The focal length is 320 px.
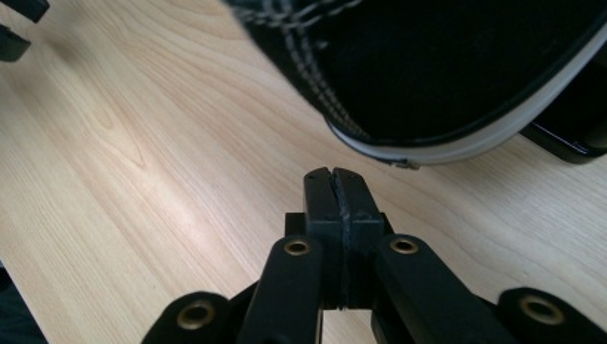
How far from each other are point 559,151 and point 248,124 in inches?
7.45

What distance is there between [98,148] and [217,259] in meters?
0.135

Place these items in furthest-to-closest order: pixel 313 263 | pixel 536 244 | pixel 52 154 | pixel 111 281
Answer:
1. pixel 52 154
2. pixel 111 281
3. pixel 536 244
4. pixel 313 263

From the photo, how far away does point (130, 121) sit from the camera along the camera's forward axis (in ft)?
0.816

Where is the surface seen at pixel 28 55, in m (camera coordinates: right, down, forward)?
(-0.251, -0.107, 0.291)

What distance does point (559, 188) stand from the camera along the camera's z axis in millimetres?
178

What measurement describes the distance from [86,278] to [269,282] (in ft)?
0.725

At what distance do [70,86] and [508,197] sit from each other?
340 millimetres

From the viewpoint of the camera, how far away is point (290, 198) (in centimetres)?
20.8

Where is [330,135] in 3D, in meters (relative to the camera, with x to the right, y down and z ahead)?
(0.018, -0.024, 0.213)

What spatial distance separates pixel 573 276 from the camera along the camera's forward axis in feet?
0.547

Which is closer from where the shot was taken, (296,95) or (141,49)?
(296,95)

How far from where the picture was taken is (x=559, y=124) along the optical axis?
0.576 ft

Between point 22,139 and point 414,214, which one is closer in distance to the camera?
point 414,214

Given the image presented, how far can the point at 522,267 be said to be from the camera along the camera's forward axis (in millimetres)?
172

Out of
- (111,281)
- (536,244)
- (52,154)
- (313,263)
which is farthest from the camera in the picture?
(52,154)

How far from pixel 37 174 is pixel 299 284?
0.285 metres

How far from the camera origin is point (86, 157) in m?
0.249

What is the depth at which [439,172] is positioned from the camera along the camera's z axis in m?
0.193

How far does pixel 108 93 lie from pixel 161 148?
76 mm

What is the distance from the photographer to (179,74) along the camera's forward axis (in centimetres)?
25.1

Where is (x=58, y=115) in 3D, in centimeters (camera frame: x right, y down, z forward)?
(-20.4, -4.7, 26.6)

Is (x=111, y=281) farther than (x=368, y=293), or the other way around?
(x=111, y=281)
